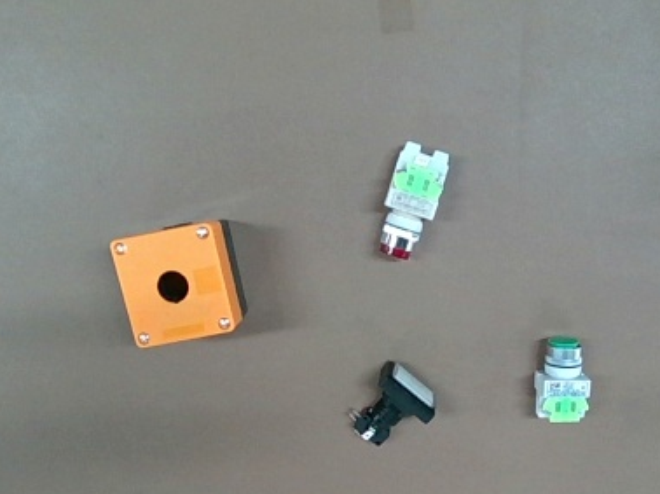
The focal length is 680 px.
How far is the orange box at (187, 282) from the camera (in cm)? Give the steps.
Physical span: about 7.9 cm
Endpoints: (124, 296), (236, 272)
Span in pixels = sqrt((236 - 124)^2 + (296 - 272)^2) = 115 px
Distance from the camera = focal length * physical span / span in pixels = 680 * 7.9 / 115 = 46.7 cm
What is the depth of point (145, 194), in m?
0.511
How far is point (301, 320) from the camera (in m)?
0.536
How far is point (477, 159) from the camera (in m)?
0.510
